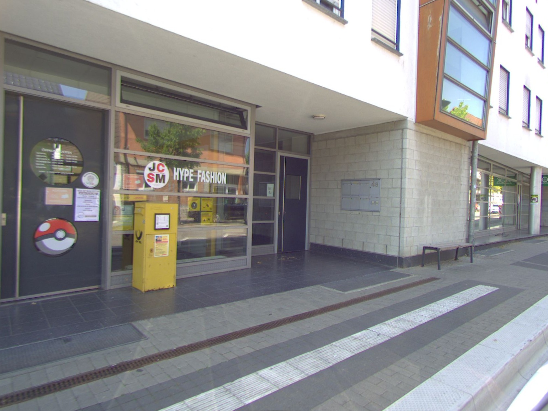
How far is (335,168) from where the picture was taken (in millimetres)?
8478

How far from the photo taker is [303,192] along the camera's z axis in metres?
8.98

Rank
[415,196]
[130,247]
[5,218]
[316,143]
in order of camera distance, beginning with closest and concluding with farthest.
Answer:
[5,218] < [130,247] < [415,196] < [316,143]

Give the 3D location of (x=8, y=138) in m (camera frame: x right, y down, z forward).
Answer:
(-3.16, -0.77, 4.07)

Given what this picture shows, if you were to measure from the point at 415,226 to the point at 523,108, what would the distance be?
330 inches

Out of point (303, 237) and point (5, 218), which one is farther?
point (303, 237)

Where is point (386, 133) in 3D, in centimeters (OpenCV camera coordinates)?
(245, -150, 738)

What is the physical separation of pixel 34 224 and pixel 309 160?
20.7 feet

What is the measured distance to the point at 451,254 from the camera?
8.55 meters

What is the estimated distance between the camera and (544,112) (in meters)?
13.9

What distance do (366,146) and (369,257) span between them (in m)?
2.44

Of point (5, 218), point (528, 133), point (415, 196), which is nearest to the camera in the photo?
point (5, 218)

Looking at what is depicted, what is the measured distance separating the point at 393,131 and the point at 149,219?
17.2 ft

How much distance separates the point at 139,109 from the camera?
16.4 feet

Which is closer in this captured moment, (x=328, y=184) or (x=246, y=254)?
(x=246, y=254)

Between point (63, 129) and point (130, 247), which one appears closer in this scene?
point (63, 129)

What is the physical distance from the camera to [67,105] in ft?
14.5

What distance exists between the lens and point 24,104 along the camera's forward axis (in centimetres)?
410

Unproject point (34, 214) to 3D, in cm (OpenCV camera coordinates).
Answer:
(-299, 11, 427)

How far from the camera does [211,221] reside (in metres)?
5.92

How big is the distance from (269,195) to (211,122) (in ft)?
8.98

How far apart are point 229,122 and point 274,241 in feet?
10.5

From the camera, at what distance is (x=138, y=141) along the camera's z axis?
9752 millimetres
